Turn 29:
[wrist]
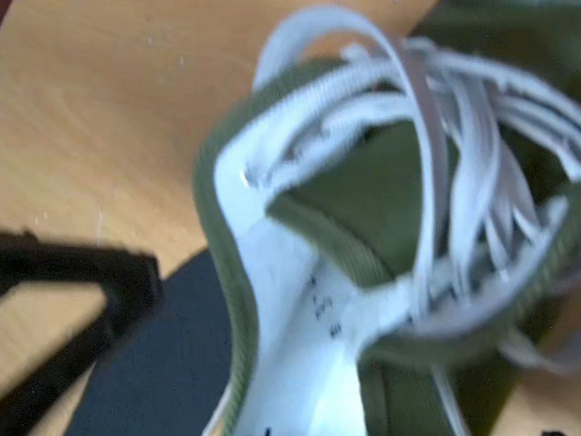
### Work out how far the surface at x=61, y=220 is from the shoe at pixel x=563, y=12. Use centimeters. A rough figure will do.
31 cm.

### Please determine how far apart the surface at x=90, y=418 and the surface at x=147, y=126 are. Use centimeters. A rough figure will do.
16 cm.

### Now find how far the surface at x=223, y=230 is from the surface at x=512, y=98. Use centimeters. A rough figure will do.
9 cm.

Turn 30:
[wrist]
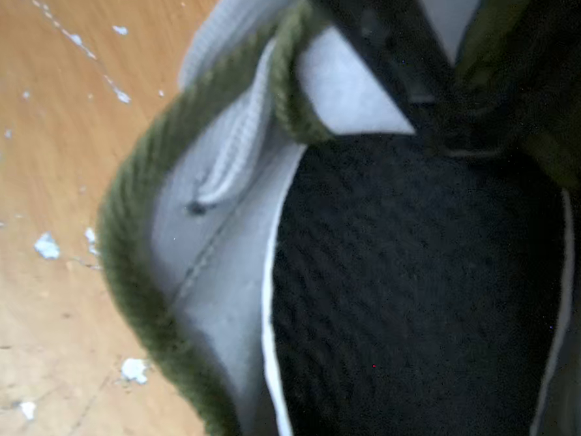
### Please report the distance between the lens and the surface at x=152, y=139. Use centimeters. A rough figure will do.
8 cm.

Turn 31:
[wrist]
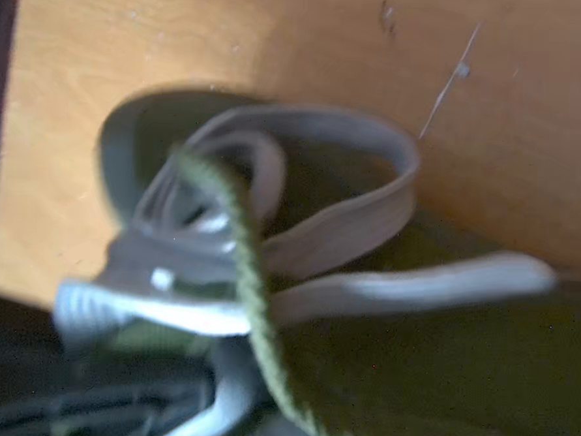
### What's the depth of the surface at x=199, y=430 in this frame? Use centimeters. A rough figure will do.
12 cm.

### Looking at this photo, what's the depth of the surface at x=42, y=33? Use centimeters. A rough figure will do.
42 cm.

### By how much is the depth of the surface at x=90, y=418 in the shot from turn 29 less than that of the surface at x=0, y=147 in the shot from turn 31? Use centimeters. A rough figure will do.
22 cm.

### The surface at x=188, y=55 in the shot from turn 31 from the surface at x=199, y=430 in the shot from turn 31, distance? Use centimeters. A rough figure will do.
21 cm.

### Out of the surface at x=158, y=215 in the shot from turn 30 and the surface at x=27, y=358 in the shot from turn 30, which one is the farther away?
The surface at x=27, y=358 in the shot from turn 30.

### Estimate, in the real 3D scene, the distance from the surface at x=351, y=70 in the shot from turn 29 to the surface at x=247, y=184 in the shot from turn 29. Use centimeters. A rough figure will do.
4 cm.

